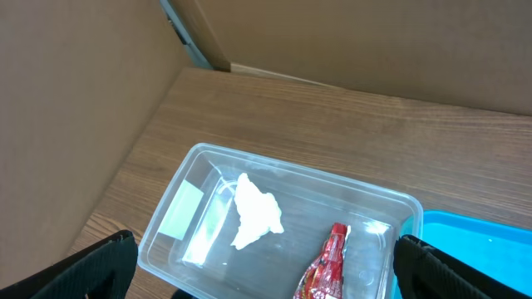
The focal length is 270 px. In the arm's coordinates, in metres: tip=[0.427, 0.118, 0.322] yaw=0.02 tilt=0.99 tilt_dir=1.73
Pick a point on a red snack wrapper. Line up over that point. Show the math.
Red snack wrapper: at (322, 279)
Where the gripper would land: (313, 287)
Offset right in the picture ≈ 0.012 m
Offset up in the picture ≈ 0.010 m
Picture right, in the arm's axes = (cos(yaw), sin(yaw)) = (cos(0.02), sin(0.02)) = (1.000, 0.020)
Picture up, in the arm's axes = (-sin(yaw), cos(yaw)) = (-0.020, 1.000)
Move = offset right × picture right + offset up × picture up = 0.012 × (1.000, 0.020) + 0.010 × (-0.020, 1.000) = (0.012, 0.010) m
Goal = tip + move = (0.427, 0.118) + (0.012, 0.010) = (0.439, 0.128) m
Distance to move = √(0.012² + 0.010²) = 0.016 m
Lined up to begin with (within 0.02 m)? 0.016 < 0.02, so yes
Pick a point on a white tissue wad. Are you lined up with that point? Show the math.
White tissue wad: at (258, 208)
Where the gripper would land: (313, 287)
Offset right in the picture ≈ -0.071 m
Offset up in the picture ≈ 0.104 m
Picture right, in the arm's axes = (cos(yaw), sin(yaw)) = (cos(0.02), sin(0.02)) = (1.000, 0.020)
Picture up, in the arm's axes = (-sin(yaw), cos(yaw)) = (-0.020, 1.000)
Move = offset right × picture right + offset up × picture up = -0.071 × (1.000, 0.020) + 0.104 × (-0.020, 1.000) = (-0.073, 0.103) m
Goal = tip + move = (0.427, 0.118) + (-0.073, 0.103) = (0.354, 0.221) m
Distance to move = √((-0.073)² + 0.103²) = 0.126 m
Lined up (within 0.02 m)? 0.126 ≥ 0.02, so no
